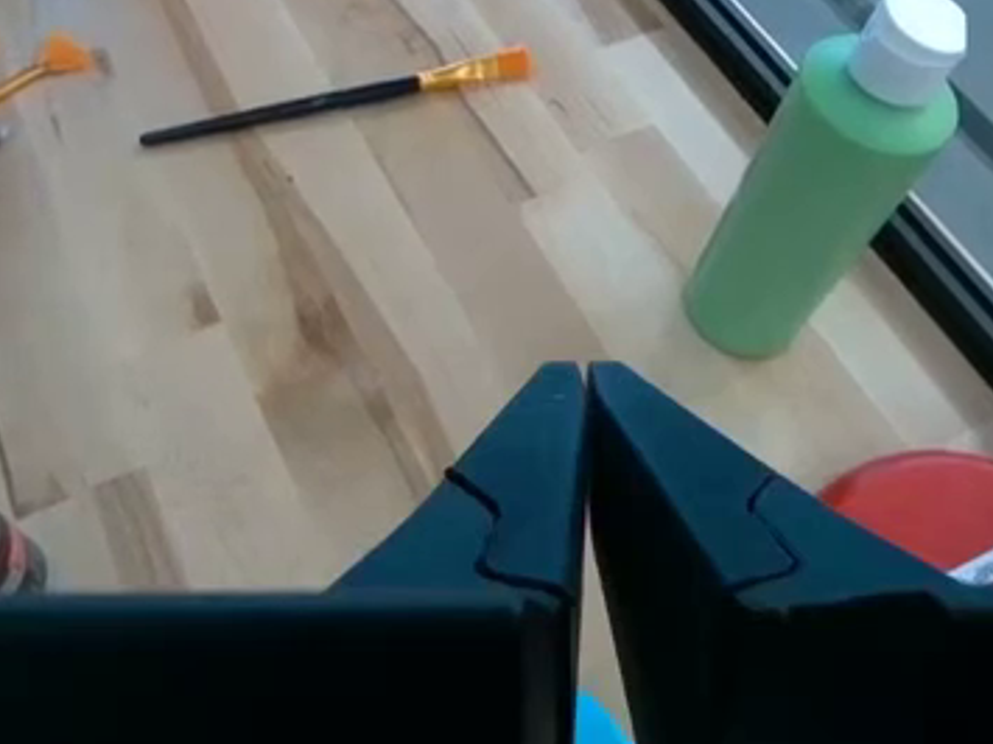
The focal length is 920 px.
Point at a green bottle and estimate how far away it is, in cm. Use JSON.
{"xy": [823, 177], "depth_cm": 28.4}
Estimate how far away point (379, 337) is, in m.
0.36
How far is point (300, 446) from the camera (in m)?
0.33
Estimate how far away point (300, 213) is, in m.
0.39
